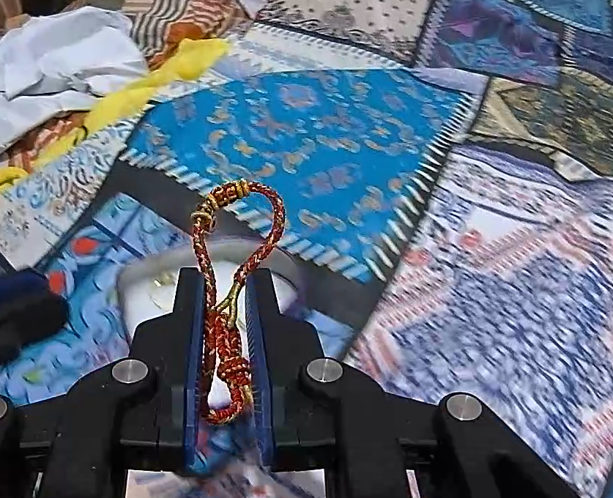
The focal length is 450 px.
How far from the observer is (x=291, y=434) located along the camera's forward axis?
7.7 centimetres

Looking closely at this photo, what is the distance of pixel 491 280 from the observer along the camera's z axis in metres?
0.256

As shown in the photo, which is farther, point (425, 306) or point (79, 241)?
point (79, 241)

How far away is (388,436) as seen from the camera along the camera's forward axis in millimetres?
72

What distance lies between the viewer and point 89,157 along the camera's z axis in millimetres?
332

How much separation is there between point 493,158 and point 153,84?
395mm

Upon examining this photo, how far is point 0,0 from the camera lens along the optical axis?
1.251 metres

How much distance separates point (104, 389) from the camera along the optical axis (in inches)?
2.85

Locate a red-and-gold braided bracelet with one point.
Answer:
(231, 274)

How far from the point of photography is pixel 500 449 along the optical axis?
0.224 ft

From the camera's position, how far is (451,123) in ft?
1.238

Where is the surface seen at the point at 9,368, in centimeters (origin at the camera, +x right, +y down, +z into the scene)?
(-17.9, 8.3, 23.4)

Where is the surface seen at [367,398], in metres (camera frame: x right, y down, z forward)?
(0.012, 0.028, 0.081)

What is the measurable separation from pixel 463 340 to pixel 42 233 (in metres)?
0.317

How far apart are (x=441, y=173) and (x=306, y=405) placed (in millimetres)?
261

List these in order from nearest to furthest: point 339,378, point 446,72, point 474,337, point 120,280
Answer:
point 339,378 → point 474,337 → point 120,280 → point 446,72

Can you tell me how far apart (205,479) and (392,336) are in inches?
4.93

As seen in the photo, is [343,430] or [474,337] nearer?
[343,430]
